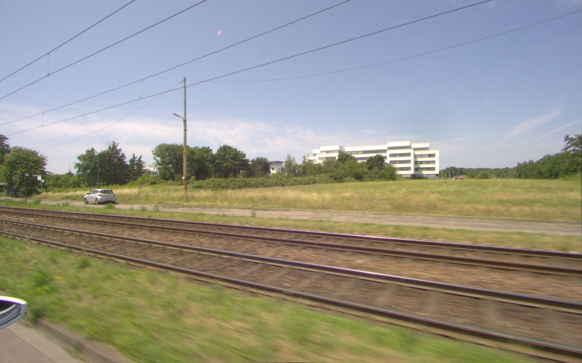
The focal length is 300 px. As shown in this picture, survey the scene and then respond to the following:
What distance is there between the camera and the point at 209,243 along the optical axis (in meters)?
8.85

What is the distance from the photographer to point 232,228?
11944mm

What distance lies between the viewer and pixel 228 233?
1013cm

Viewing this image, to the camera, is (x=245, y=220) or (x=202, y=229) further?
(x=245, y=220)

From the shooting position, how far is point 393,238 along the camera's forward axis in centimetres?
924

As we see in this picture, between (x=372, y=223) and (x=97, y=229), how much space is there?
10.8 meters

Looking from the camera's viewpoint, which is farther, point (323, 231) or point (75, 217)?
point (75, 217)

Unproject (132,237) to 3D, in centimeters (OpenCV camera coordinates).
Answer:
(-511, 156, 959)

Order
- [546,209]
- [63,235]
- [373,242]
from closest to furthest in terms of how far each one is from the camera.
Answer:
[373,242] → [63,235] → [546,209]

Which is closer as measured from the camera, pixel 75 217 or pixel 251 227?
pixel 251 227

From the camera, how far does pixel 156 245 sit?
29.1ft

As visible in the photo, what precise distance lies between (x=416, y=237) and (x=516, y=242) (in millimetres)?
2492

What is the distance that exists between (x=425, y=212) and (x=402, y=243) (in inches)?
315

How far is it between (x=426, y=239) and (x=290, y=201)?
41.0 feet

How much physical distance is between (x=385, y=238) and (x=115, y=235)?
8924mm

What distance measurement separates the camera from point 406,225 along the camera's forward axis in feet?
38.5

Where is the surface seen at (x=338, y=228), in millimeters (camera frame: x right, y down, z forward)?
(1698, 1436, 10722)

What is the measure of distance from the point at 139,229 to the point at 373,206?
40.6ft

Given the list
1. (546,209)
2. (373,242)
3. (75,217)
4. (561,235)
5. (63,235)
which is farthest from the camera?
(75,217)

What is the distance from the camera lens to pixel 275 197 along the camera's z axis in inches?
885

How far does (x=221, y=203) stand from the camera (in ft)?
77.8

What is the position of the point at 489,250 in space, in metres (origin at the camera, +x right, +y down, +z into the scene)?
(4.99, 1.54, 7.49)

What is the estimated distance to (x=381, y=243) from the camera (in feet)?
29.0
